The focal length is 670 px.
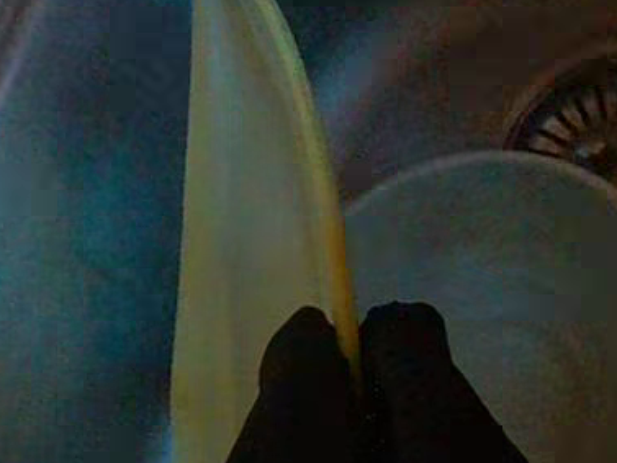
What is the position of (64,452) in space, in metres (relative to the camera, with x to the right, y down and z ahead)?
(-0.123, 0.112, 0.322)

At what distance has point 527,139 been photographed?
31.6 cm

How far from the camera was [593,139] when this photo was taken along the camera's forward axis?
29.6 cm

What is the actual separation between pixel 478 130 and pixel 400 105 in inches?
1.94

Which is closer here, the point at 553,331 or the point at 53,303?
the point at 553,331

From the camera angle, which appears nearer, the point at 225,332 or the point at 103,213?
the point at 225,332

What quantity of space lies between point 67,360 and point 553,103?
26.4cm

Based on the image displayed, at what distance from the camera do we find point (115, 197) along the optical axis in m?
0.331

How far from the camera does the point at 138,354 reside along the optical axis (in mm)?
342

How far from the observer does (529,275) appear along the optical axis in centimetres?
24.9

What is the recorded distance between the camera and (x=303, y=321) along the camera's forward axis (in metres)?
0.091

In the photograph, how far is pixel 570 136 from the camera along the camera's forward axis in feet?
0.996

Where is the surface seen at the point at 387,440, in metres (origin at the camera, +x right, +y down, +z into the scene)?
(0.008, 0.022, 0.068)

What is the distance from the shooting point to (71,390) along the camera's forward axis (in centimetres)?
32.4

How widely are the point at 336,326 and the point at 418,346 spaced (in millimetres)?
14

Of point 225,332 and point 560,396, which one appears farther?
point 560,396

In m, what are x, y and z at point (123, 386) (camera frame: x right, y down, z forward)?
(-0.097, 0.082, 0.339)

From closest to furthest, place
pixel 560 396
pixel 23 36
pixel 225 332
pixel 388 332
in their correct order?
pixel 388 332 < pixel 225 332 < pixel 560 396 < pixel 23 36

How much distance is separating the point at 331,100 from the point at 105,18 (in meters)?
0.125

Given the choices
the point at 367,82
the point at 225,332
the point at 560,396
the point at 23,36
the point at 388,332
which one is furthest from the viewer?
the point at 367,82

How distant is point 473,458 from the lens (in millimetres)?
63

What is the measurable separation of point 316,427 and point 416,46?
1.042 ft
